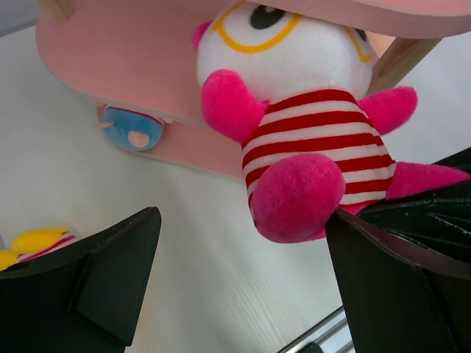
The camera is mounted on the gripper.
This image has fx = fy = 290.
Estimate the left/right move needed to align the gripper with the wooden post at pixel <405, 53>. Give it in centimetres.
I'd say 14.7 centimetres right.
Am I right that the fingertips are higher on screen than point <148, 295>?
Yes.
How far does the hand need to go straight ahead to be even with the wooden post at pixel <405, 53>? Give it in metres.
Looks like 0.170 metres.
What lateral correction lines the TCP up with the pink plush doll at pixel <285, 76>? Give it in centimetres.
It comes to 2.3 centimetres right.
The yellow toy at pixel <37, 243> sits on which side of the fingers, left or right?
Left.
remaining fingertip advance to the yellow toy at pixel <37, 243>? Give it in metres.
Close to 0.080 metres.
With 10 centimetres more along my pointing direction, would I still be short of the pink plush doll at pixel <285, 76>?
no
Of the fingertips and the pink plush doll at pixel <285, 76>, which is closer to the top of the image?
The pink plush doll at pixel <285, 76> is closer to the top edge than the fingertips.
